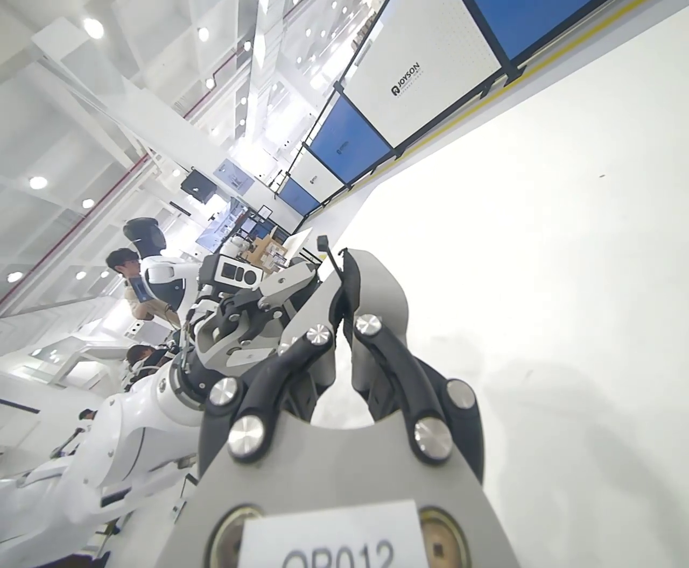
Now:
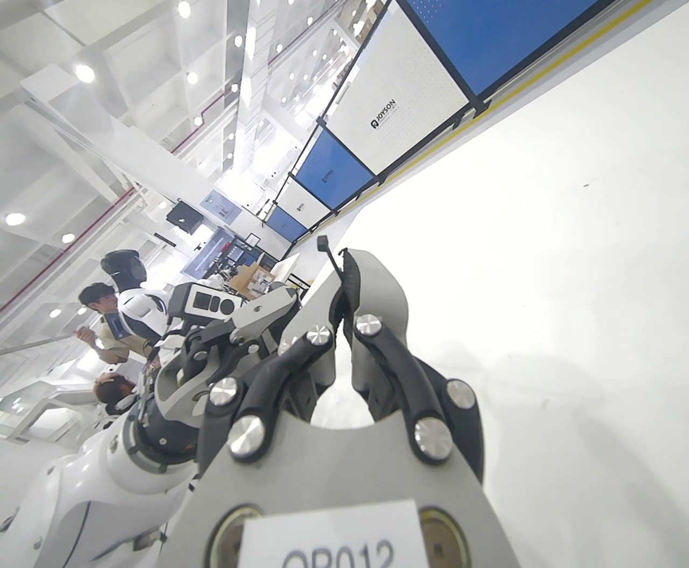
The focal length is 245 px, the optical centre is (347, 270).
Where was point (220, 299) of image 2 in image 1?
[244, 270]
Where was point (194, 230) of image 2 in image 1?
[208, 200]
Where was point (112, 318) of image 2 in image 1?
[136, 282]
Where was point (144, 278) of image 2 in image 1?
[164, 246]
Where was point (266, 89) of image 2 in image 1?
[281, 48]
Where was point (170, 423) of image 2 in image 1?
[209, 371]
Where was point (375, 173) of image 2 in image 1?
[393, 145]
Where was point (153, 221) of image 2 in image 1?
[167, 189]
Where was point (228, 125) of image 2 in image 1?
[240, 88]
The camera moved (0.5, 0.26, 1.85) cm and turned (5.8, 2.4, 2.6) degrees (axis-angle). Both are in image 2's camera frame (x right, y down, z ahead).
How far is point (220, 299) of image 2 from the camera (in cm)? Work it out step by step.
In image 1: (244, 270)
Lens distortion: small
With the camera's turn undone = (244, 270) rotated by (-5.8, -2.4, -2.6) degrees = (232, 300)
Disparity in x = 232 - 220 = 12 px
Pixels from centre = 232 - 347 = -115 px
Depth = (focal length × move right - pixels from centre × move ahead) / disparity = (245 × 0.5 - (-115) × 1.85) / 12 = (122.5 - (-212.75)) / 12 = 335.25 / 12 = 27.9 cm
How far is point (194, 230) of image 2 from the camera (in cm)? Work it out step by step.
In image 1: (208, 200)
Lens distortion: small
With the camera's turn undone = (208, 200) rotated by (-5.8, -2.4, -2.6) degrees = (195, 231)
Disparity in x = 195 - 194 = 1 px, too small to triangulate
Estimated depth ≈ 448.5 cm
